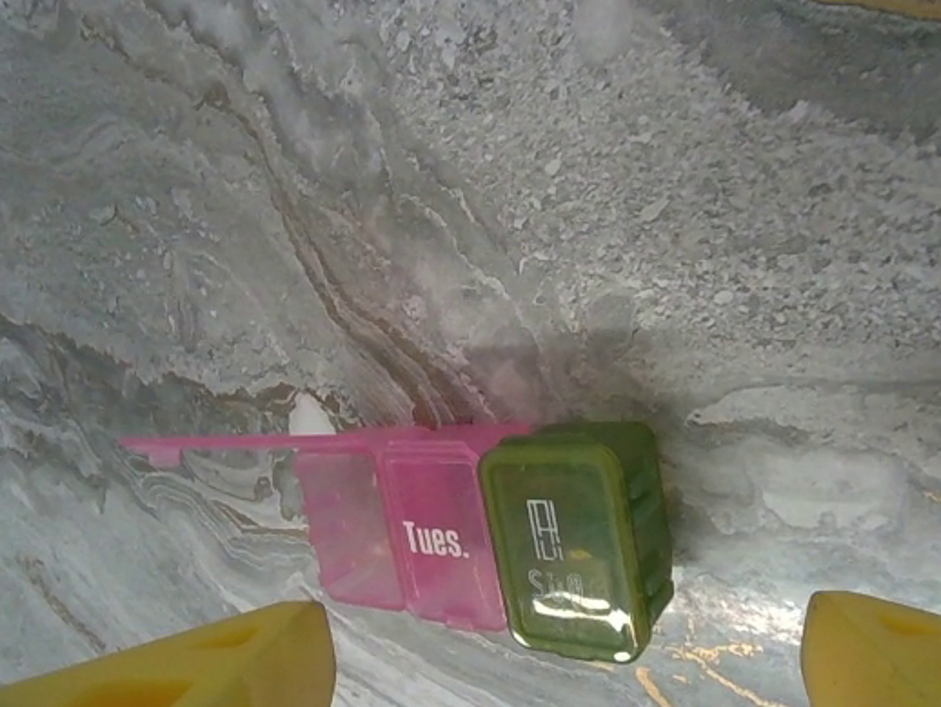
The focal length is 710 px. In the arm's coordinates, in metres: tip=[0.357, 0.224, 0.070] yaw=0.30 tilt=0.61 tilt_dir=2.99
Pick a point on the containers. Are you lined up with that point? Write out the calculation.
Containers: pixel (504, 535)
Spot straight below the gripper: (710, 500)
Gap right in the picture ≈ -0.032 m
Gap up in the picture ≈ -0.004 m
Picture right, in the arm's axes = (cos(yaw), sin(yaw)) = (cos(0.30), sin(0.30)) = (0.955, 0.296)
Picture up, in the arm's axes = (-sin(yaw), cos(yaw)) = (-0.296, 0.955)
Move = gap right × picture right + gap up × picture up = -0.032 × (0.955, 0.296) + (-0.004) × (-0.296, 0.955) = (-0.029, -0.013) m
New position = tip + move = (0.357, 0.224) + (-0.029, -0.013) = (0.328, 0.211) m
Length of the move = √((-0.029)² + (-0.013)²) = 0.032 m
Lined up (within 0.02 m)? 0.032 ≥ 0.02, so no
